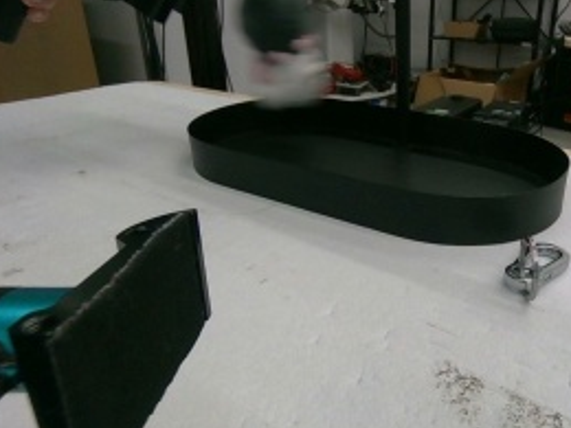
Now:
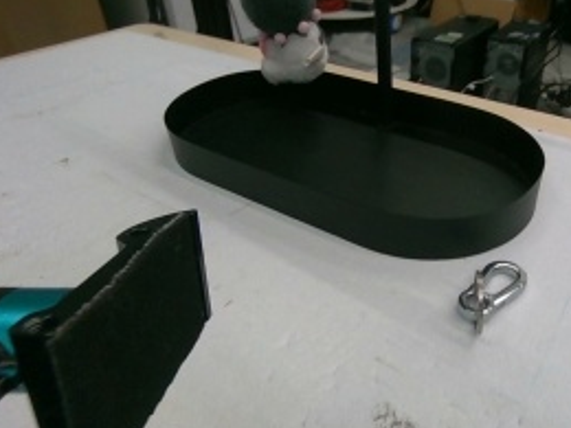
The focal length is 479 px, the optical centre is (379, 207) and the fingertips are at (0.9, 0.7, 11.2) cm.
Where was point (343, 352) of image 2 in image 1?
[392, 319]
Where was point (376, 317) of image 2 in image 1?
[421, 290]
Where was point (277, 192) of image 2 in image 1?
[304, 190]
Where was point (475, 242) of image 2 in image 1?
[510, 229]
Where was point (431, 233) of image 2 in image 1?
[466, 219]
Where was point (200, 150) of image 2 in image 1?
[226, 153]
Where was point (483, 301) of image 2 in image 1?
[533, 269]
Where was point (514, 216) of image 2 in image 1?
[547, 203]
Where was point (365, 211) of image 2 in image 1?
[401, 196]
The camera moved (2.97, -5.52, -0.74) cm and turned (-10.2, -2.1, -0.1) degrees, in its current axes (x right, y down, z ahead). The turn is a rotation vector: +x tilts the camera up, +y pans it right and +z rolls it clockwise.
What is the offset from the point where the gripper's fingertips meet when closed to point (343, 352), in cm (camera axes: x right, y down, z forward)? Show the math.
In image 1: (392, 319)
Lens distortion: small
With the camera's turn undone = (392, 319) rotated by (10.2, 2.1, 0.1) degrees = (409, 232)
Disparity in y = 232 - 352 = -120 px
Pixels from centre = 232 - 207 = 25 px
Depth = (focal length × move down - pixels from centre × move ahead) / disparity = (479 × (-5.52) - 25 × (-0.74)) / (-120) = (-2644.08 - (-18.5)) / (-120) = -2625.58 / (-120) = 21.9 cm
Right of the camera = (x - centre x) × depth / focal length = (343 - 379) × 21.9 / 479 = -1.6 cm
Down from the camera = (y - centre y) × depth / focal length = (352 - 207) × 21.9 / 479 = 6.6 cm
From the fingertips = (right, down, depth) - fingertips = (-1.6, 6.6, 21.9) - (0.9, 0.7, 11.2) = (-2.5, 5.9, 10.7) cm
Between the fingers? no
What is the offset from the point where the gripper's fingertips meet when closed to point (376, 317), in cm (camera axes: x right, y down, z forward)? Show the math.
In image 1: (421, 290)
Lens distortion: small
With the camera's turn undone = (421, 290) rotated by (10.2, 2.1, 0.1) degrees = (438, 204)
Disparity in y = 204 - 317 = -113 px
Pixels from centre = 204 - 207 = -3 px
Depth = (focal length × move down - pixels from centre × move ahead) / disparity = (479 × (-5.52) - (-3) × (-0.74)) / (-113) = (-2644.08 - 2.22) / (-113) = -2646.3 / (-113) = 23.4 cm
Right of the camera = (x - centre x) × depth / focal length = (376 - 379) × 23.4 / 479 = -0.1 cm
Down from the camera = (y - centre y) × depth / focal length = (317 - 207) × 23.4 / 479 = 5.4 cm
From the fingertips = (right, down, depth) - fingertips = (-0.1, 5.4, 23.4) - (0.9, 0.7, 11.2) = (-1.0, 4.7, 12.2) cm
Between the fingers? no
